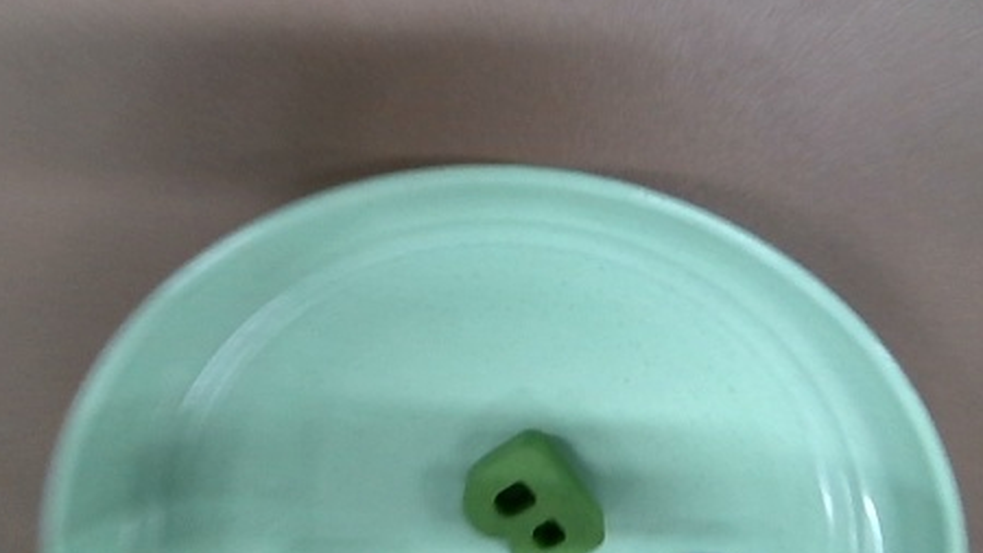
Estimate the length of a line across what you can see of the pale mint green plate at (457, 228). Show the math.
True size: about 18.9 cm
Opposite edges: (49, 479), (953, 479)
Apparent size = 953 - 49 = 904 px
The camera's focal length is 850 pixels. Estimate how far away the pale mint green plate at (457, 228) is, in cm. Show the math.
Depth = focal length * true size / apparent size = 850 * 18.9 / 904 = 17.8 cm
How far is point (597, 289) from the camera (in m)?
0.185
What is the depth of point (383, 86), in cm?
18.1
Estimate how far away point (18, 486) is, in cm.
21.4
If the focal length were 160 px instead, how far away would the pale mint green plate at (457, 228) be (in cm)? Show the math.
Depth = focal length * true size / apparent size = 160 * 18.9 / 904 = 3.3 cm
